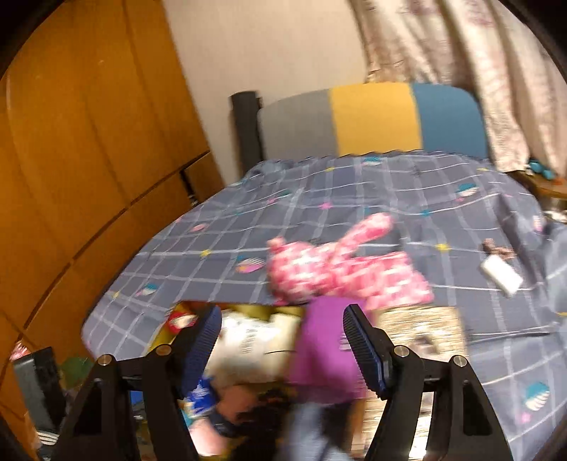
Prompt: Distance of the point at (418, 270) from the lens? A rough figure will do.
Response: ~344 mm.

Prompt: Distance of the grey checked bedspread at (354, 199) from the lens? A rough figure will do.
Response: ~600 mm.

Prompt: Distance of the purple box at (326, 355) from the lens? A rough figure will do.
Response: ~176 mm.

Prompt: Distance of the point at (123, 97) from the lens? A rough figure will do.
Response: ~651 mm.

Prompt: Distance of the point at (338, 66) from the lens? A rough figure will do.
Response: ~800 mm.

Prompt: Distance of the point at (299, 62) from the lens? A rough figure will do.
Response: ~843 mm.

